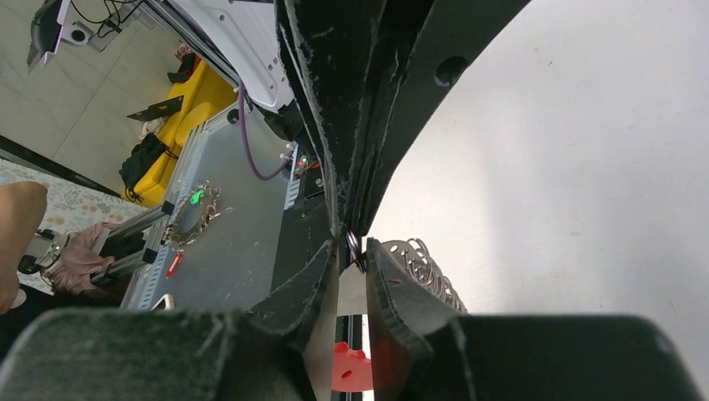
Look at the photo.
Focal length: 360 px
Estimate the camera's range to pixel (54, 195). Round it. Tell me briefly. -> Estimated at 2.1 m.
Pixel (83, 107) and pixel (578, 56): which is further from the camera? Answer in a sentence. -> Pixel (83, 107) is the farther one.
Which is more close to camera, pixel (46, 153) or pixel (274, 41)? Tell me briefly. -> Going with pixel (274, 41).
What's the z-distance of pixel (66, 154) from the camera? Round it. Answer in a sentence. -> That's 2.3 m.
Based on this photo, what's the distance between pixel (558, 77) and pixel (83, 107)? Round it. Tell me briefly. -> Just about 2.9 m.
